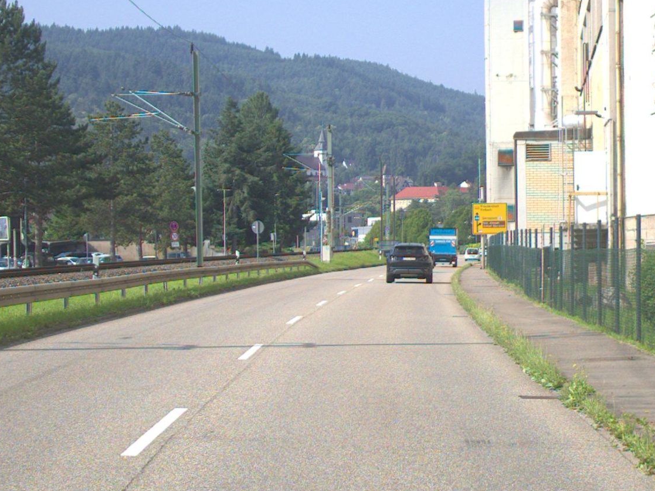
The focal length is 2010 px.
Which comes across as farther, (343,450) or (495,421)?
(495,421)

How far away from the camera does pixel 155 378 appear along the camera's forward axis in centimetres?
2260

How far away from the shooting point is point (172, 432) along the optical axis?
16.3 m

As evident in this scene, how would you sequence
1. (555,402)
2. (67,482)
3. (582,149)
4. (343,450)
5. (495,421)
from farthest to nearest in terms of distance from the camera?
(582,149), (555,402), (495,421), (343,450), (67,482)

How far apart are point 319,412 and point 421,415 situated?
3.38 feet

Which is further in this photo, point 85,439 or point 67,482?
point 85,439

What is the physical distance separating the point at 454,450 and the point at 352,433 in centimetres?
149

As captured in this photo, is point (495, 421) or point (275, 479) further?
point (495, 421)

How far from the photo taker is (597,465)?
14.2m

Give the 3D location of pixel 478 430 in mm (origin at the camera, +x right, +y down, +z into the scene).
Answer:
(1254, 1522, 16597)

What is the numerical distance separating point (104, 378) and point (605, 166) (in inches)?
1384

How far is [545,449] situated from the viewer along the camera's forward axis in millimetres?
14977

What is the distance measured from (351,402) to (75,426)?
3.45m

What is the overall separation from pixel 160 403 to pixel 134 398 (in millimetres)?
818

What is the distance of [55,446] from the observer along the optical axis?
15152 mm

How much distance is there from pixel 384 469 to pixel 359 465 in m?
0.24

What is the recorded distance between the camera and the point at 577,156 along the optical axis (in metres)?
68.5

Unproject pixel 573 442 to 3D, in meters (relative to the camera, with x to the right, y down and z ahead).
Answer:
(1.91, 1.52, 15.56)

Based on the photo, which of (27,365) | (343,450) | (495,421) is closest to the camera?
(343,450)

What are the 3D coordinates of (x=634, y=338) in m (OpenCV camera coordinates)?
(4.52, 1.36, 29.48)

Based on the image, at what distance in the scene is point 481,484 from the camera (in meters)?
13.0

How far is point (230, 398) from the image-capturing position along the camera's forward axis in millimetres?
19712

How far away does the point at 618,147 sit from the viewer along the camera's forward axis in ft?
183
